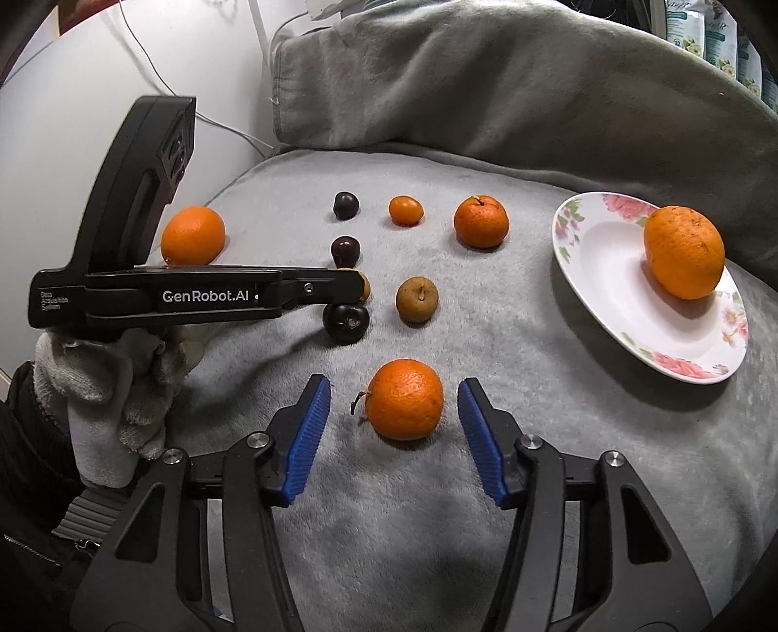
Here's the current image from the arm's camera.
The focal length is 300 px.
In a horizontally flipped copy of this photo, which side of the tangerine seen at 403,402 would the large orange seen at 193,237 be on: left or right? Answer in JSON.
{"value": "right"}

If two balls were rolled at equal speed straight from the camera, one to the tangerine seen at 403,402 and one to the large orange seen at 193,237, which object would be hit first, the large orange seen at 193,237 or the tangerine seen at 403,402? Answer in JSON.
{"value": "the tangerine"}

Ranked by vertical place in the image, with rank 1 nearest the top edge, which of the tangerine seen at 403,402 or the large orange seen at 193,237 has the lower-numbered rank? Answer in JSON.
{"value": "the large orange"}

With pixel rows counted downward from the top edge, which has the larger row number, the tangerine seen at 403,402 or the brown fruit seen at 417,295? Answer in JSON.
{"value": "the tangerine"}

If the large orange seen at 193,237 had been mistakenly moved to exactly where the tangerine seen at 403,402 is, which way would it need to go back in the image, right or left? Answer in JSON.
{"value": "left"}

